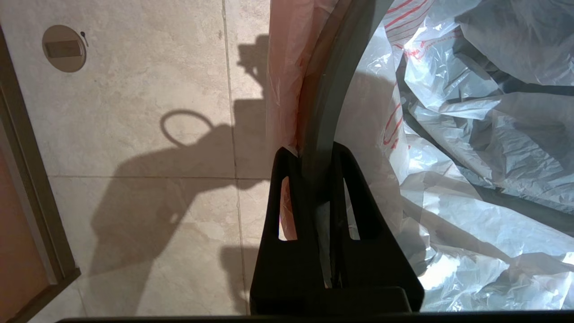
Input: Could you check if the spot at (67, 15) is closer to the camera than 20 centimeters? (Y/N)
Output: N
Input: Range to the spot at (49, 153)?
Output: 45.9 centimeters
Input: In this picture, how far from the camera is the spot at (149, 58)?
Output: 40.3 centimeters
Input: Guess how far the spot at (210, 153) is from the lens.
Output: 44.1 centimeters
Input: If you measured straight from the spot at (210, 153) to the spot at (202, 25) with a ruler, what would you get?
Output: 17.5 centimeters
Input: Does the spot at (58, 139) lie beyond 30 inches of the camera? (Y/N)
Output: N
